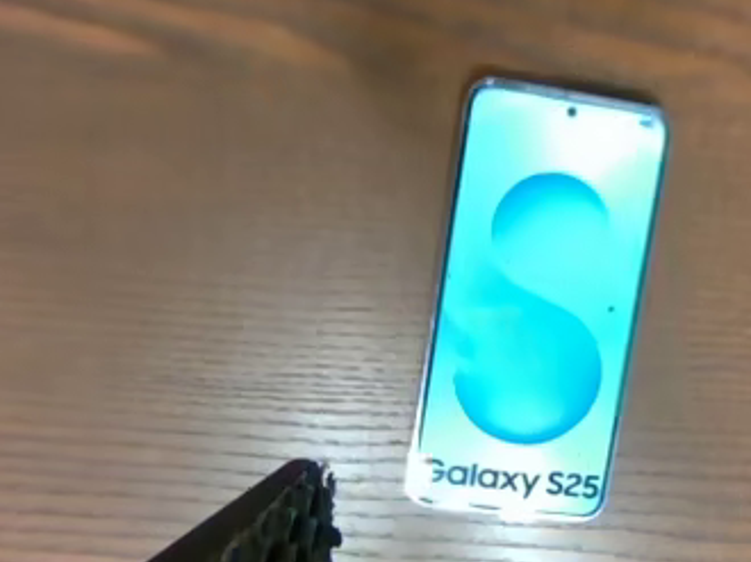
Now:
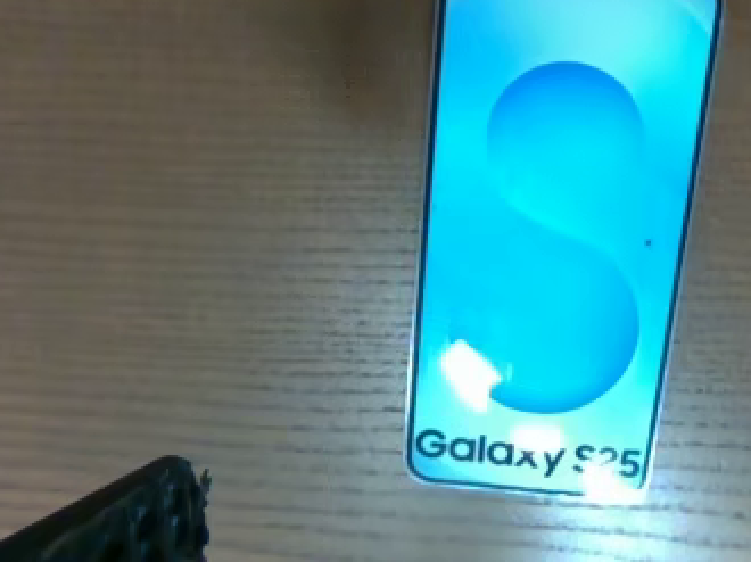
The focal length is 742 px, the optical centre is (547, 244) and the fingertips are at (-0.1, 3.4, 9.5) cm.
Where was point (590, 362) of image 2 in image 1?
[563, 403]
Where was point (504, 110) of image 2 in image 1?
[507, 205]
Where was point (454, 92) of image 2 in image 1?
[470, 190]
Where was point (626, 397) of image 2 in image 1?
[590, 431]
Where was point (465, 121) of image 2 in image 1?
[477, 213]
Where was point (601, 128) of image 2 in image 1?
[578, 222]
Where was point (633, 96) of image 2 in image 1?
[603, 200]
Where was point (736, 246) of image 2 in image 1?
[672, 315]
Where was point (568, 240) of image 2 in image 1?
[550, 305]
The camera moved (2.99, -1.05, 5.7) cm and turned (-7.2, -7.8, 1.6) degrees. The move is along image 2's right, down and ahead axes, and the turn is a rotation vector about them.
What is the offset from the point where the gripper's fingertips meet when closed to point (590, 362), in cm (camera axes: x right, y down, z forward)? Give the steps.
In image 1: (563, 403)
Lens distortion: small
With the camera's turn undone = (563, 403) rotated by (7.2, 7.8, -1.6) degrees = (667, 307)
Disparity in x = 667 − 590 = 77 px
Pixels from centre = 667 − 547 = 120 px
Depth = (focal length × move right − pixels from centre × move ahead) ÷ disparity = (742 × 2.99 − 120 × 5.7) ÷ 77 = (2218.58 − 684) ÷ 77 = 1534.58 ÷ 77 = 19.9 cm
Right of the camera = (x − centre x) × depth ÷ focal length = (590 − 547) × 19.9 ÷ 742 = 1.2 cm
Down from the camera = (y − centre y) × depth ÷ focal length = (362 − 244) × 19.9 ÷ 742 = 3.2 cm
Offset = (right, down, depth) − fingertips = (1.2, 3.2, 19.9) − (-0.1, 3.4, 9.5) = (1.3, -0.2, 10.4) cm
Would closing now pinch that exact spot? no
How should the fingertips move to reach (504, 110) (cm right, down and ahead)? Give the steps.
In image 1: (507, 205)
Lens distortion: small
With the camera's turn undone = (507, 205) rotated by (7.2, 7.8, -1.6) degrees = (606, 110)
Disparity in x = 606 − 504 = 102 px
Pixels from centre = 606 − 547 = 59 px
Depth = (focal length × move right − pixels from centre × move ahead) ÷ disparity = (742 × 2.99 − 59 × 5.7) ÷ 102 = (2218.58 − 336.3) ÷ 102 = 1882.28 ÷ 102 = 18.5 cm
Right of the camera = (x − centre x) × depth ÷ focal length = (504 − 547) × 18.5 ÷ 742 = -1.1 cm
Down from the camera = (y − centre y) × depth ÷ focal length = (110 − 244) × 18.5 ÷ 742 = -3.3 cm
Offset = (right, down, depth) − fingertips = (-1.1, -3.3, 18.5) − (-0.1, 3.4, 9.5) = (-1.0, -6.7, 9.0) cm
Would closing now pinch that exact spot? no
